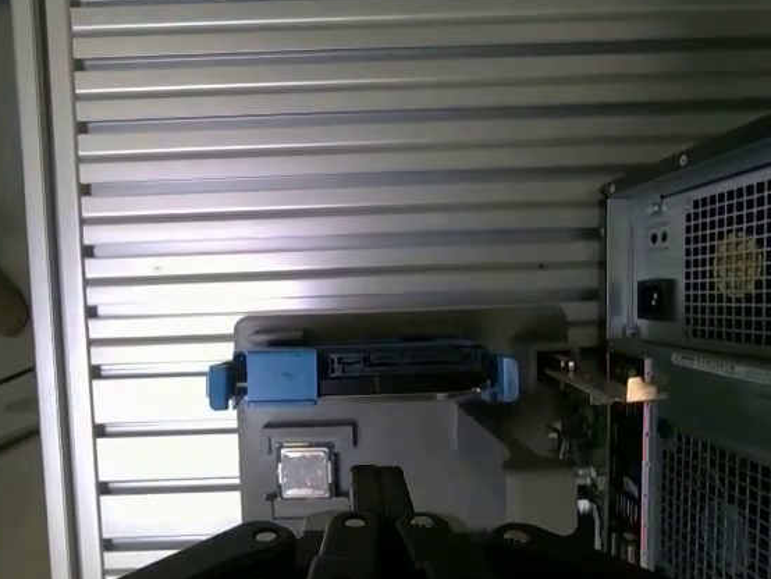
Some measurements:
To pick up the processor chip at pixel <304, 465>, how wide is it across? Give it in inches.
Looks like 1.4 inches.
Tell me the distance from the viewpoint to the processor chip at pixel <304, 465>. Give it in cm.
Close to 34.8 centimetres.
